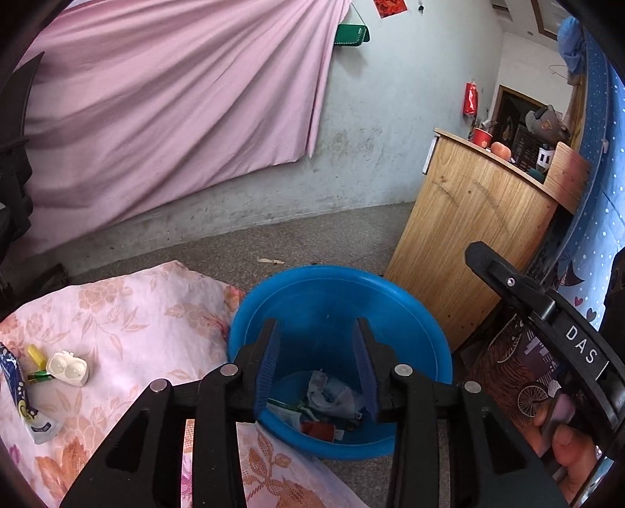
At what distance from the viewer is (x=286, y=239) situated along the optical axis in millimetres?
1251

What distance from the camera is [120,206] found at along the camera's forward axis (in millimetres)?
679

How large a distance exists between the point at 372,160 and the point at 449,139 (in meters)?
1.05

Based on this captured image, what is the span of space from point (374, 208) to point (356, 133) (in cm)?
67.1

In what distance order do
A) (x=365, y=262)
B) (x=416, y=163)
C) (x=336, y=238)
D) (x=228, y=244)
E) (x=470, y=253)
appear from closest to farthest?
(x=470, y=253), (x=228, y=244), (x=365, y=262), (x=336, y=238), (x=416, y=163)

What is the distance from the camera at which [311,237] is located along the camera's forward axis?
131.5 centimetres

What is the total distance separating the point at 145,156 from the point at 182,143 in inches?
6.08

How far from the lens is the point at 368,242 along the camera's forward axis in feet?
4.61

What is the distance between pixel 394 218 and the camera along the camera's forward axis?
1.77 meters

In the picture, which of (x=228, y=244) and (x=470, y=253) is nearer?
(x=470, y=253)

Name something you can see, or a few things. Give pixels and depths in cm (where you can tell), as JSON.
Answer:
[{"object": "floral cloth", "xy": [137, 305], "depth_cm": 20.0}, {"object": "white two-cup case", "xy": [67, 369]}, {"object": "wooden counter", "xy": [473, 238]}, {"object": "red cup", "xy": [481, 137], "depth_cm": 59.9}, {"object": "blue basin", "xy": [410, 313], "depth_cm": 32.8}, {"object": "red packet", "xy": [318, 428], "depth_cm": 35.1}]

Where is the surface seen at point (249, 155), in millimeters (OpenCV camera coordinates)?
(-279, -470, 945)

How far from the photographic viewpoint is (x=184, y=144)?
0.73m

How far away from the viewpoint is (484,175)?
19.71 inches

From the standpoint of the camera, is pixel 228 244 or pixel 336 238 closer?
pixel 228 244

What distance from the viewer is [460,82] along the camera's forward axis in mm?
1546

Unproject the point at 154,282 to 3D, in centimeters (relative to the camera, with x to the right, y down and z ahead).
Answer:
(-18.1, 2.2, 22.9)

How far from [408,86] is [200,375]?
1.90 m
